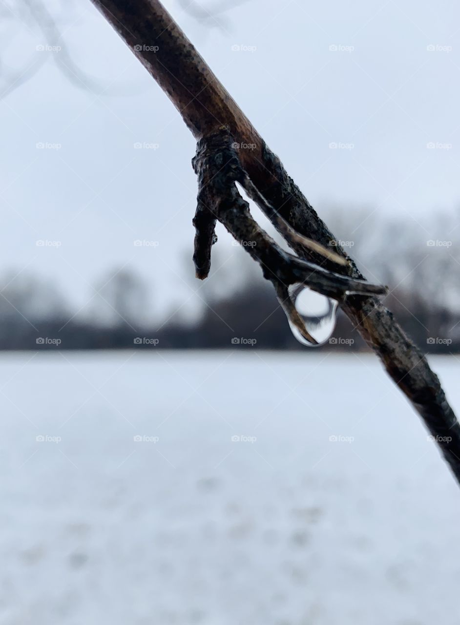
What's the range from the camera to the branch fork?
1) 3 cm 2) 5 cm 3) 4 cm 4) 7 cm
2

